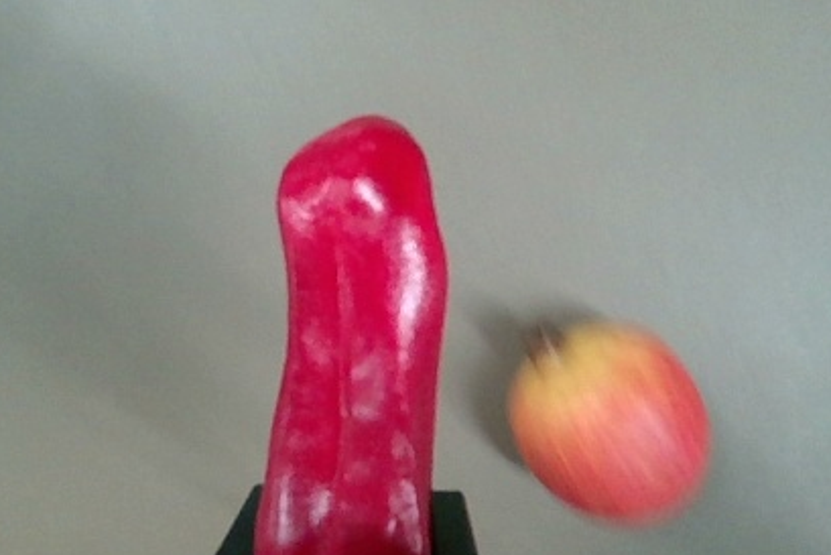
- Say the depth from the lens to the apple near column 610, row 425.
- 28.7 cm.
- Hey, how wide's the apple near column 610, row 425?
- 7.3 cm.
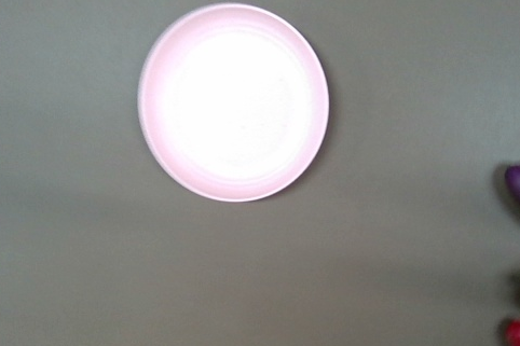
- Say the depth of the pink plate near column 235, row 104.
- 45.1 cm.
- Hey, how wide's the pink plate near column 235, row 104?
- 19.9 cm.
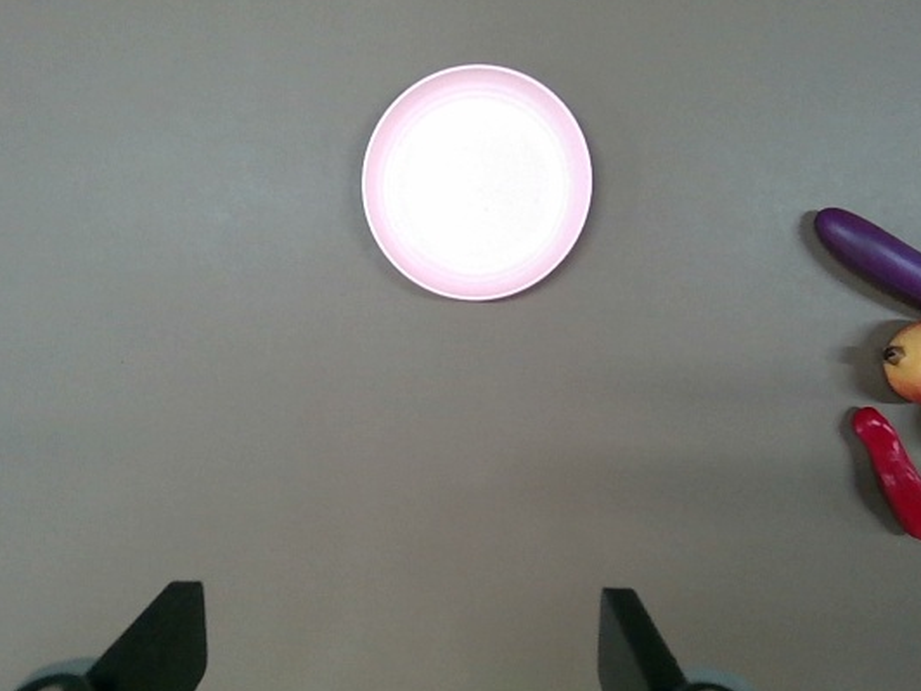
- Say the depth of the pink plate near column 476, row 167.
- 59.4 cm.
